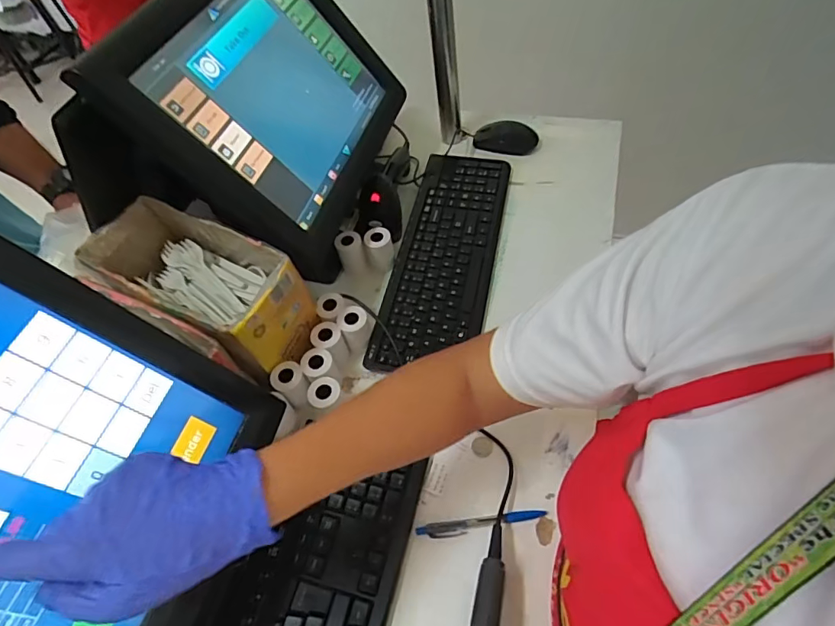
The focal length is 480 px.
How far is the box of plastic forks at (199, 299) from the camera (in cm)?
57.1
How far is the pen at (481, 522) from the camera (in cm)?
49.5
